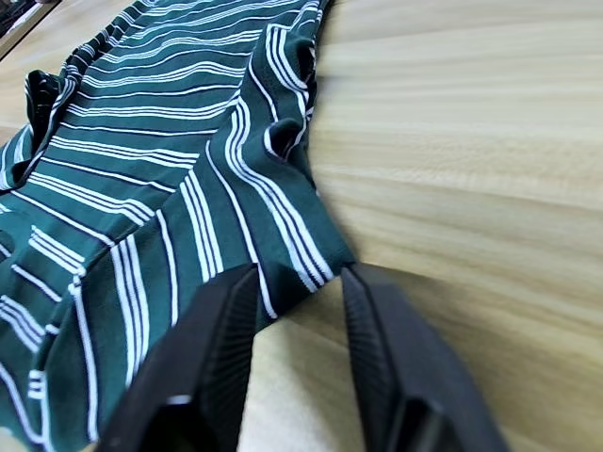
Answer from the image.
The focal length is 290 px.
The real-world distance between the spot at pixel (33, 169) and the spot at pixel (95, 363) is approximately 8.5 inches.
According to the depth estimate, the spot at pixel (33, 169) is 9.2 inches from the camera.
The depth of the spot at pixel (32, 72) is 9.8 inches.
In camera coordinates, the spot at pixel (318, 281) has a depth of 3.9 inches.
